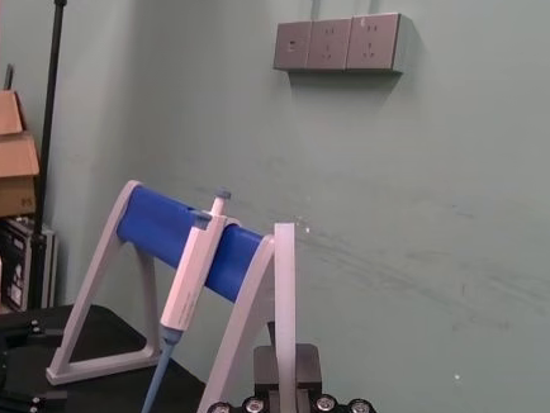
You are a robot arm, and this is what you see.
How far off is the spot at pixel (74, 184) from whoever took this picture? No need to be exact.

162 cm.

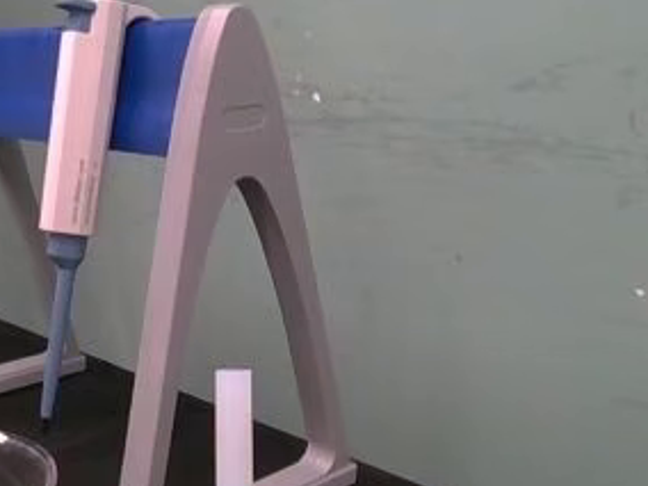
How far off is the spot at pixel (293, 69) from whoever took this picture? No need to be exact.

89 cm.

